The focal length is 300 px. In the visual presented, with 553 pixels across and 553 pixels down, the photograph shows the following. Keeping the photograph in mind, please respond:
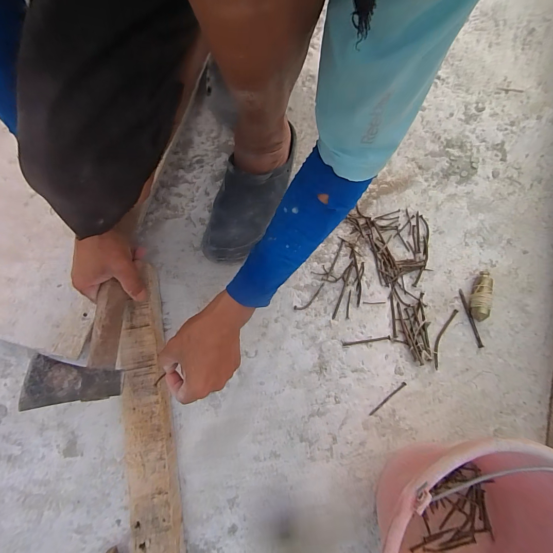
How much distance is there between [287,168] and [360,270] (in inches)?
8.24

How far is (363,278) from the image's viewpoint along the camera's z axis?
1.609 ft

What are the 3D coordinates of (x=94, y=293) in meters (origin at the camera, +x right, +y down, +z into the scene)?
(-0.242, 0.022, 0.394)

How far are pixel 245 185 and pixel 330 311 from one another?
0.788 ft

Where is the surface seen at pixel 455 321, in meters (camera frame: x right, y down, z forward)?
(0.289, 0.073, 0.478)

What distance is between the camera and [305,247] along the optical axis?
0.322 metres

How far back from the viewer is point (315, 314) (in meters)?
0.482

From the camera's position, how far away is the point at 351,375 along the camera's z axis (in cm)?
45.9

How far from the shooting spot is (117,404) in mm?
450

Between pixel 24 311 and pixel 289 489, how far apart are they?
469mm

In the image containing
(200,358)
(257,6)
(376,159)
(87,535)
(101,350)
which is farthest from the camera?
(87,535)

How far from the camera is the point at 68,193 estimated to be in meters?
0.278

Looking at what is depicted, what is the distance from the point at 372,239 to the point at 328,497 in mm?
395

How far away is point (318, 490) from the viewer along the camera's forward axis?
42.4 cm

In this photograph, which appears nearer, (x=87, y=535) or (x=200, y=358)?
(x=200, y=358)

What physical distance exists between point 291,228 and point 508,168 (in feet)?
1.594

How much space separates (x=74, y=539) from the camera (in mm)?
409

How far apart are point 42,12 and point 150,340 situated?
36.9 cm

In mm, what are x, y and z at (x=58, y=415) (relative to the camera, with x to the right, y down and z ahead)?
(-329, 211, 447)

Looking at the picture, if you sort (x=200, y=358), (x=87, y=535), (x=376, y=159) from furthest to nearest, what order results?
(x=87, y=535), (x=200, y=358), (x=376, y=159)

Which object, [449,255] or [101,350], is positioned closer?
[101,350]

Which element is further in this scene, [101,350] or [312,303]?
[312,303]

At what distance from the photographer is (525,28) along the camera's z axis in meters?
0.605
